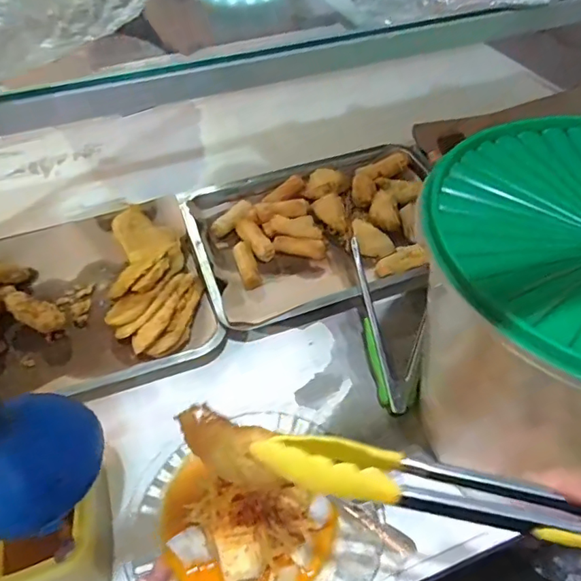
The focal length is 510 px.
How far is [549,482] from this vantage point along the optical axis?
253 millimetres

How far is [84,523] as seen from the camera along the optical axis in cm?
39.6

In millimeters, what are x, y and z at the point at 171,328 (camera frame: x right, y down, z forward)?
(-139, 45, 603)

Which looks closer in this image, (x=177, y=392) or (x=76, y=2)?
(x=76, y=2)

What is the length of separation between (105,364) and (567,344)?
0.507 m

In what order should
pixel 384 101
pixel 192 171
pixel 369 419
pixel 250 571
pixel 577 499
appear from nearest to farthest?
pixel 577 499, pixel 250 571, pixel 369 419, pixel 192 171, pixel 384 101

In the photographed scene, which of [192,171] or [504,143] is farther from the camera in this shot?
[192,171]

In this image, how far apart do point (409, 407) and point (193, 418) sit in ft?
1.027

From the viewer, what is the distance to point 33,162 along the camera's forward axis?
0.966m

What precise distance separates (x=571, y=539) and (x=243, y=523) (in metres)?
0.261

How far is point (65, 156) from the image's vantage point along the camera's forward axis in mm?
972

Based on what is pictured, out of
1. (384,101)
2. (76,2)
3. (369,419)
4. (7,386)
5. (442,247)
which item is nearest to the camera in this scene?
(442,247)

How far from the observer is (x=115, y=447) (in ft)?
1.800

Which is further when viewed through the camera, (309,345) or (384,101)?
(384,101)

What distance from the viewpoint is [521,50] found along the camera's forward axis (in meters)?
1.089

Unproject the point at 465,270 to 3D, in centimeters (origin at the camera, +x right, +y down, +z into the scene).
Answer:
(11.0, -1.3, 31.6)

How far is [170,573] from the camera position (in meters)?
0.434

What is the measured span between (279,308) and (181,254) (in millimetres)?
166

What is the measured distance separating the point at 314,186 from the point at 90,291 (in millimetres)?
360

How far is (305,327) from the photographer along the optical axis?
2.113 ft

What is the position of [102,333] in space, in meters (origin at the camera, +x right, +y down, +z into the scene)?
(-0.237, 0.054, 0.654)

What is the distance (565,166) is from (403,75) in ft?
2.276

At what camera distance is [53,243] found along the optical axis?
0.746m
